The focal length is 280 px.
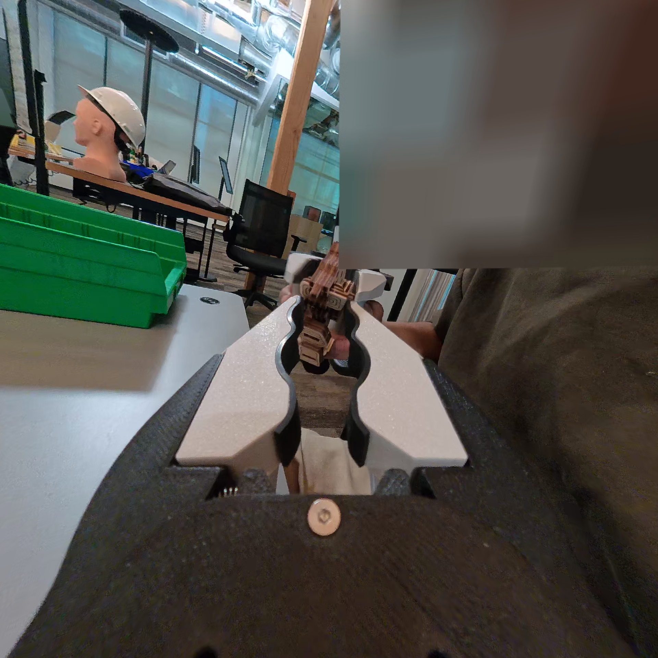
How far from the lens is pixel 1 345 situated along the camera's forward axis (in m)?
0.25

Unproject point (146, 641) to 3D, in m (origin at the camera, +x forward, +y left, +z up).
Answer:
(0.038, 0.025, -0.042)

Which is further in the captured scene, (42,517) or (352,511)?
(42,517)

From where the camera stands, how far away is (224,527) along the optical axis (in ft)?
0.16

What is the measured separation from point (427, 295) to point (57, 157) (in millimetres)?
4424

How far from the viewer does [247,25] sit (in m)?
3.27

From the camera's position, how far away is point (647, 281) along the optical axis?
16.6 centimetres

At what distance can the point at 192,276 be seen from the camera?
264.3 centimetres

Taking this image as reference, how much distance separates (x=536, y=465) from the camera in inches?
7.56

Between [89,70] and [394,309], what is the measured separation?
752.1 centimetres

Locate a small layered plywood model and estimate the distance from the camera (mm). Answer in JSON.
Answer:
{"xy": [322, 313], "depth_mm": 141}

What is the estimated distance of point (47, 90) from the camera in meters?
4.80

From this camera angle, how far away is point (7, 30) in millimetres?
818

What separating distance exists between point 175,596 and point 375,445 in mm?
46

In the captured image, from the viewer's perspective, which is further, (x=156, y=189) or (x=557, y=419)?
(x=156, y=189)

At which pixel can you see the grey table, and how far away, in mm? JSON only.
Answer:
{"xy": [71, 445], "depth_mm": 188}

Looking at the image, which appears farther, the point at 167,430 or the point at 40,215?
the point at 40,215

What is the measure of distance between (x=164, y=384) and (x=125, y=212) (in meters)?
5.41

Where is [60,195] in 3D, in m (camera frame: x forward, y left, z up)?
(4.183, 4.073, 2.028)
